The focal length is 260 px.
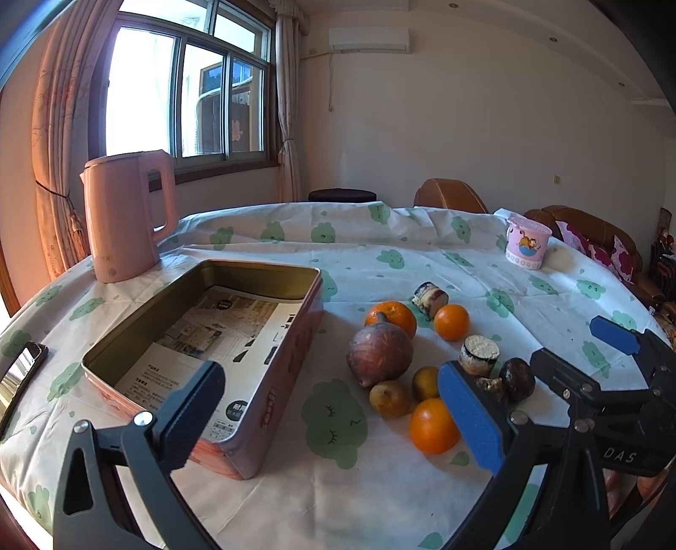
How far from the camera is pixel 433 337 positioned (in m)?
0.236

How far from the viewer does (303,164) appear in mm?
2431

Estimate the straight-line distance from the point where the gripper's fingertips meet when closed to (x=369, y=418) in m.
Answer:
0.066

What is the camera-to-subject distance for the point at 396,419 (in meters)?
0.157

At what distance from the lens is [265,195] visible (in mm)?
2115

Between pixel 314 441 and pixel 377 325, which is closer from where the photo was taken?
pixel 314 441

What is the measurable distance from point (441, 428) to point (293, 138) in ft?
8.351

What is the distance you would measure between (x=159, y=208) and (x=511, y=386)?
1.477 metres

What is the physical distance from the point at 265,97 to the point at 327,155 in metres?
0.873

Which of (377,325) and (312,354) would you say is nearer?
(377,325)

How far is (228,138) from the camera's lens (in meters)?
1.557

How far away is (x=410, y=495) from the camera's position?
107 mm

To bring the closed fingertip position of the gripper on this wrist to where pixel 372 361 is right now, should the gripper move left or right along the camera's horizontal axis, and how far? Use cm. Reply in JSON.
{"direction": "right", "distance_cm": 2.8}

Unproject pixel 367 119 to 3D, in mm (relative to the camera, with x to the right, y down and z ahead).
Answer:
(359, -1659, 2114)

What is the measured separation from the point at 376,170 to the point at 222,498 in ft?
8.674

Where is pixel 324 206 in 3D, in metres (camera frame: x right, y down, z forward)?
(-0.013, -0.163, 0.489)

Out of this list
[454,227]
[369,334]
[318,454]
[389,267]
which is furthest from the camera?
[454,227]

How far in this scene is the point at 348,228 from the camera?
46.3 centimetres

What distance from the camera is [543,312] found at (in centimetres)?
26.7

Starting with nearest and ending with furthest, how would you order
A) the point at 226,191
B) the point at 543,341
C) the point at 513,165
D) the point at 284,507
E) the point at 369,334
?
the point at 284,507, the point at 369,334, the point at 543,341, the point at 226,191, the point at 513,165

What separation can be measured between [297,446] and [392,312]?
0.132 m

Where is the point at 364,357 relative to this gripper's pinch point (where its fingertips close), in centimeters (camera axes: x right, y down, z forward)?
(2.3, 1.0, 3.7)

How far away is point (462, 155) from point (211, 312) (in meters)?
2.615

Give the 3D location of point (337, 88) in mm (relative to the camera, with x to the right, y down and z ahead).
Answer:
(67, -2003, 2010)

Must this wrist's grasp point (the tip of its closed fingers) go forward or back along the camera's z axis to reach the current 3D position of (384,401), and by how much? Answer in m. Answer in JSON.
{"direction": "forward", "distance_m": 0.024}

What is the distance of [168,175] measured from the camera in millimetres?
345

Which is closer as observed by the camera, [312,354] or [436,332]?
[312,354]
